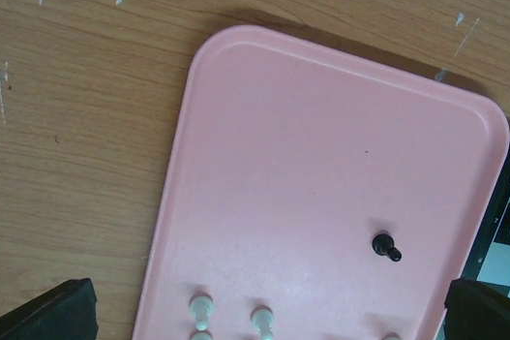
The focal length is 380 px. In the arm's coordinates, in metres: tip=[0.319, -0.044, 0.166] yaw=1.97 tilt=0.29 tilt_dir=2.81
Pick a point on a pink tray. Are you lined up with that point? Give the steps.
Pink tray: at (312, 149)
Spot straight below the gripper: (225, 170)
Offset right in the picture ≈ 0.057 m
Offset up in the picture ≈ 0.011 m
Picture right, in the arm's axes = (cos(yaw), sin(yaw)) = (cos(1.97), sin(1.97)) = (-0.389, 0.921)
Picture up, in the arm's axes = (-sin(yaw), cos(yaw)) = (-0.921, -0.389)
Move = offset right × picture right + offset up × picture up = 0.057 × (-0.389, 0.921) + 0.011 × (-0.921, -0.389) = (-0.032, 0.048) m
Goal = tip + move = (0.319, -0.044) + (-0.032, 0.048) = (0.287, 0.004) m
Distance to move = √((-0.032)² + 0.048²) = 0.058 m
Lined up (within 0.02 m)? 0.058 ≥ 0.02, so no
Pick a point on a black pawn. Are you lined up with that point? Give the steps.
Black pawn: at (382, 244)
Spot straight below the gripper: (225, 170)
Offset right in the picture ≈ 0.108 m
Offset up in the picture ≈ -0.058 m
Picture right, in the arm's axes = (cos(yaw), sin(yaw)) = (cos(1.97), sin(1.97)) = (-0.389, 0.921)
Picture up, in the arm's axes = (-sin(yaw), cos(yaw)) = (-0.921, -0.389)
Move = offset right × picture right + offset up × picture up = 0.108 × (-0.389, 0.921) + (-0.058) × (-0.921, -0.389) = (0.011, 0.122) m
Goal = tip + move = (0.319, -0.044) + (0.011, 0.122) = (0.330, 0.078) m
Distance to move = √(0.011² + 0.122²) = 0.122 m
Lined up (within 0.02 m)? 0.122 ≥ 0.02, so no
